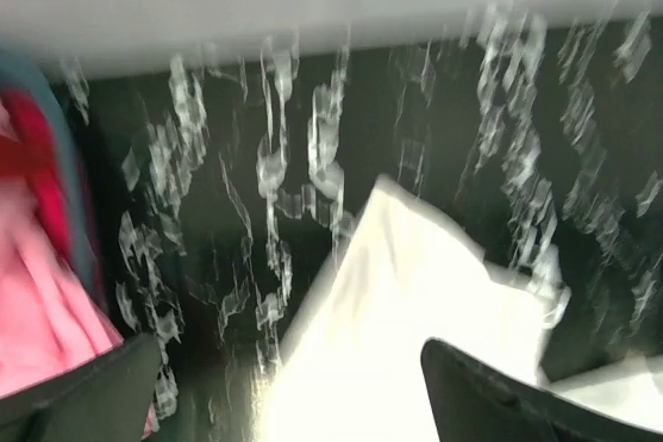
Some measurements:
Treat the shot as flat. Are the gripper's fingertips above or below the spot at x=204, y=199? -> In the shot, the gripper's fingertips are below the spot at x=204, y=199.
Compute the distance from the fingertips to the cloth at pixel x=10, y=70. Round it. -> Looks like 12 in.
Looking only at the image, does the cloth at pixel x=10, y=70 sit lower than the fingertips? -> No.
